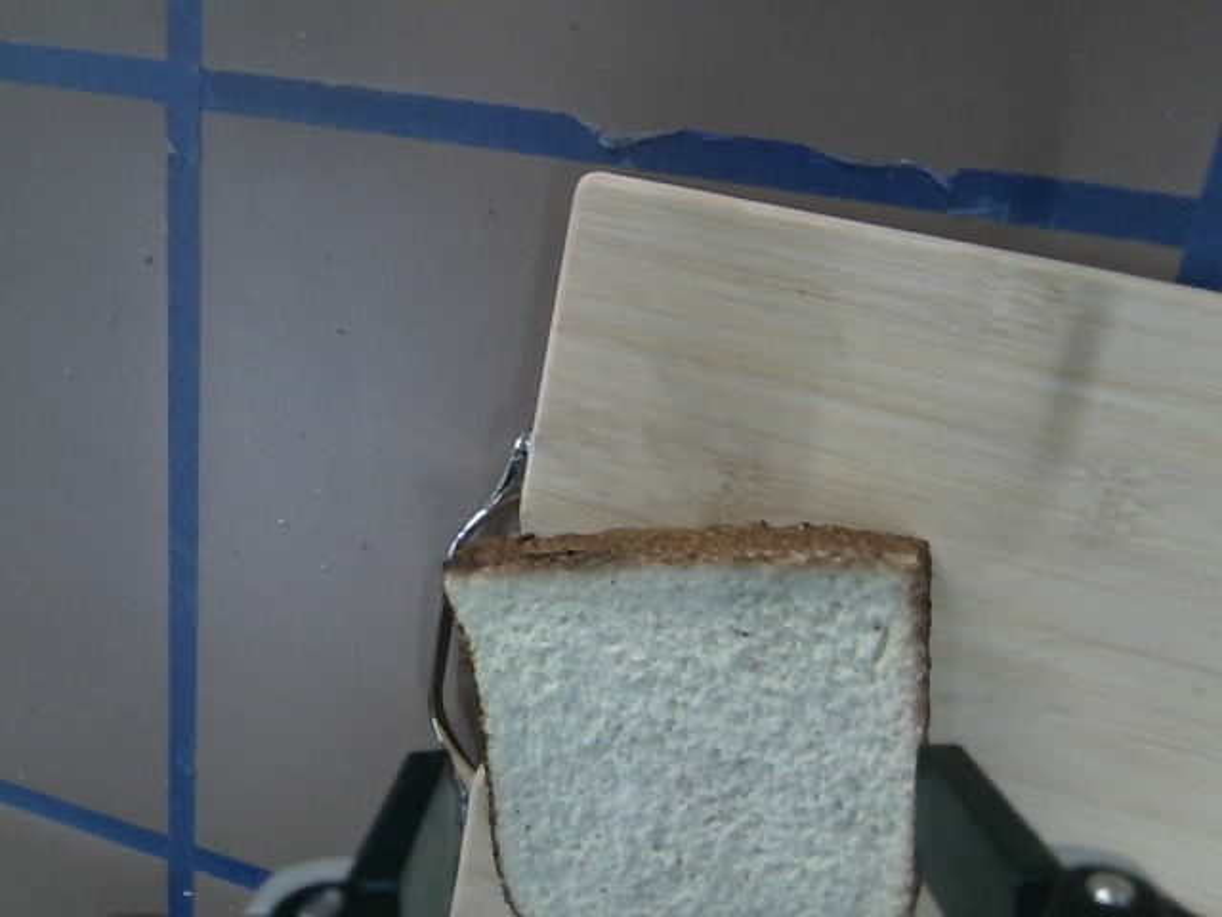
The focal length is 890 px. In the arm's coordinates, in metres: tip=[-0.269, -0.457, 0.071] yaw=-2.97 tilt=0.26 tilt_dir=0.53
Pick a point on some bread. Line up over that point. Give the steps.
Bread: pixel (707, 696)
Where the gripper would land: (710, 684)
Error right in the image ~ -0.001 m
Error up in the image ~ -0.003 m
Image right, in the arm's axes = (cos(yaw), sin(yaw)) = (cos(-2.97), sin(-2.97)) = (-0.985, -0.171)
Image up, in the arm's axes = (-sin(yaw), cos(yaw)) = (0.171, -0.985)
Move = error right * image right + error up * image up = -0.001 * (-0.985, -0.171) + (-0.003) * (0.171, -0.985) = (0.000, 0.003) m
New position = tip + move = (-0.269, -0.457) + (0.000, 0.003) = (-0.269, -0.454) m
Distance to move = sqrt(0.000**2 + 0.003**2) = 0.003 m
Lined up before moving (within 0.02 m)? 0.003 < 0.02, so yes
